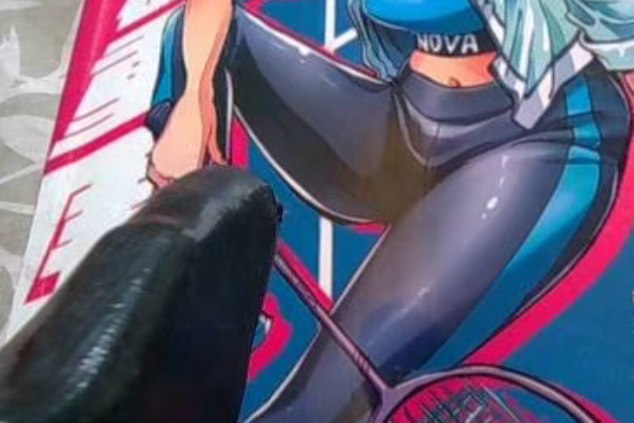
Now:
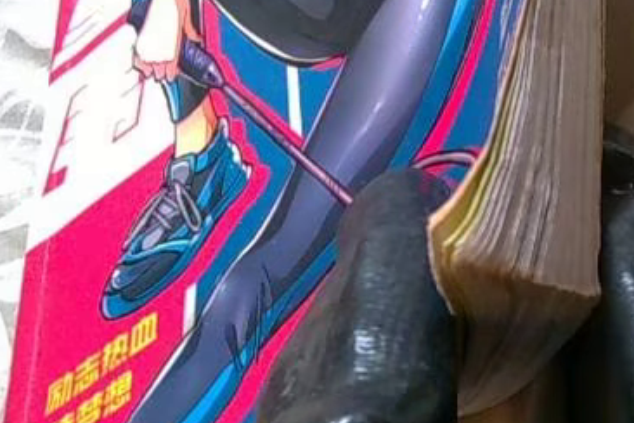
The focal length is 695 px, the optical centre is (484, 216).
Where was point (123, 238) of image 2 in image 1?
hidden
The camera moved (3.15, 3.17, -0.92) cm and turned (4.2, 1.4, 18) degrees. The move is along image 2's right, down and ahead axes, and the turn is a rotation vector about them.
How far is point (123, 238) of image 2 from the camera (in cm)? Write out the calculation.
In image 1: hidden, so can't triangulate
Depth ≈ 14.2 cm
